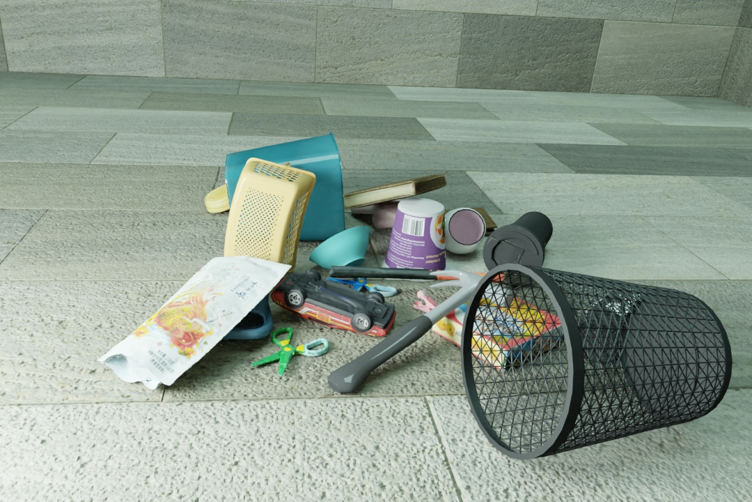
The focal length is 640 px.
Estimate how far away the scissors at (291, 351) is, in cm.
89.7
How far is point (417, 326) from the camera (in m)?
0.894
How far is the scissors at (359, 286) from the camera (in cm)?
110.3
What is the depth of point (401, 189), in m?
1.221
